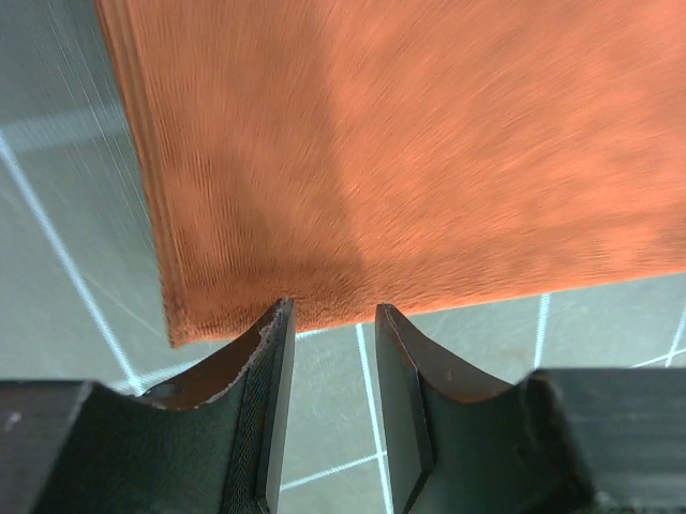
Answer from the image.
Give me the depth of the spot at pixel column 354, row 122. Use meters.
0.147 meters
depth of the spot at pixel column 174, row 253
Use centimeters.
14.2 centimeters
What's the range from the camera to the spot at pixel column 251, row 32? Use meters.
0.125 meters
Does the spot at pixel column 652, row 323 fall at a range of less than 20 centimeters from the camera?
nope
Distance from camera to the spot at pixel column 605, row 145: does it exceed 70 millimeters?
yep
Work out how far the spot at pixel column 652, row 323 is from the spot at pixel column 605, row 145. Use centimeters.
15.2 centimeters
